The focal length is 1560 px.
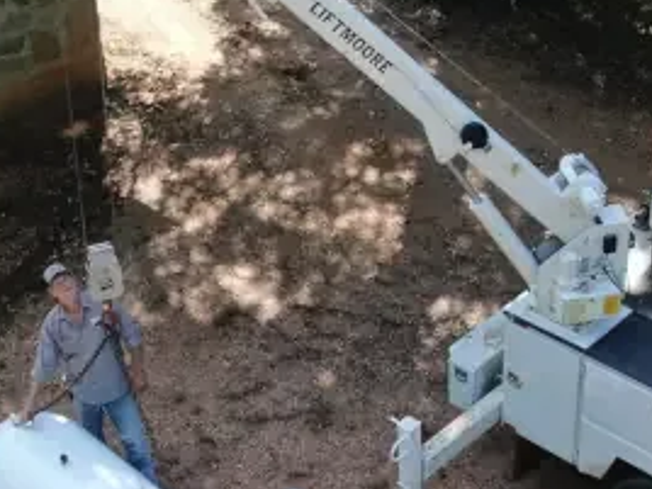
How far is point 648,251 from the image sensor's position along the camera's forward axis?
32.6 feet

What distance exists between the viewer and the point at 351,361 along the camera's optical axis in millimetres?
11285

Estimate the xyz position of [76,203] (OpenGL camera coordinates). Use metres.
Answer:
(-2.11, 0.35, -13.24)

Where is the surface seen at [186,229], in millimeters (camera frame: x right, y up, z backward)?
(-1149, 117, -12871)

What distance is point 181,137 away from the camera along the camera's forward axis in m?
14.2

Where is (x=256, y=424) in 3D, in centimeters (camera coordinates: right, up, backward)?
(-47, -123, -1068)

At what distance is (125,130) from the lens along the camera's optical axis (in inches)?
565

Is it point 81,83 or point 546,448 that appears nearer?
point 546,448

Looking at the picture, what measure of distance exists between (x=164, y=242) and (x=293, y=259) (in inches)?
42.7

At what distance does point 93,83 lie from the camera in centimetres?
1464

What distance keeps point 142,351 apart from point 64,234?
2.72 metres

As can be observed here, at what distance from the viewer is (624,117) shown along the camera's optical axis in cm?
1477

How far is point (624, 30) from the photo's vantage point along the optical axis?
53.6 feet

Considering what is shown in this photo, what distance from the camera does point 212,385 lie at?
1106 cm

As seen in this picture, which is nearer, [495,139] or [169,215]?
[495,139]

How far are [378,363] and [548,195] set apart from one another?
2448 mm

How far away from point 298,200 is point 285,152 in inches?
33.7

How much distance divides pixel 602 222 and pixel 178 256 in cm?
441

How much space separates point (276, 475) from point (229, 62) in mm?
6354

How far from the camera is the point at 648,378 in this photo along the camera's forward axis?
343 inches
